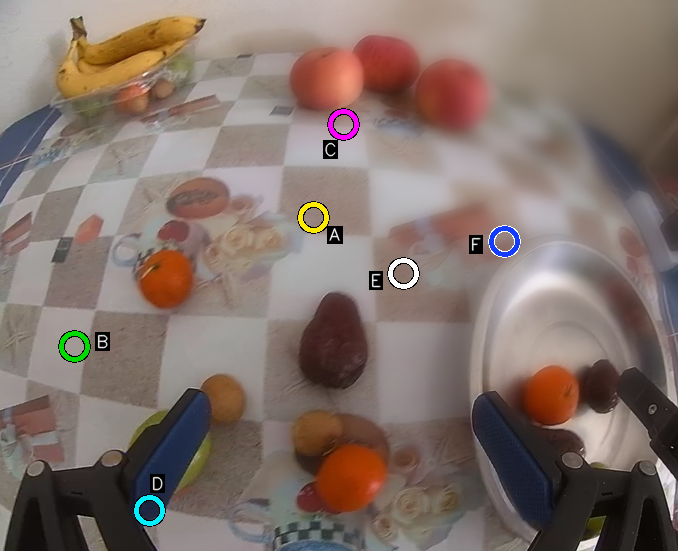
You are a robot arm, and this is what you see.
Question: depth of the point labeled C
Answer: Close to 273 millimeters.

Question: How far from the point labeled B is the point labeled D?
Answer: Around 178 millimeters.

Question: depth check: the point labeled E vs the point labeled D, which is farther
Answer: The point labeled E sits farther back.

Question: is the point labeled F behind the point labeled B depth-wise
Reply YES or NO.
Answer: YES

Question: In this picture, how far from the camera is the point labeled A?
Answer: Maybe 220 millimeters.

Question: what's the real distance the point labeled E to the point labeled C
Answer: roughly 161 millimeters

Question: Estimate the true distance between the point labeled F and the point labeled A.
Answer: 149 millimeters or so.

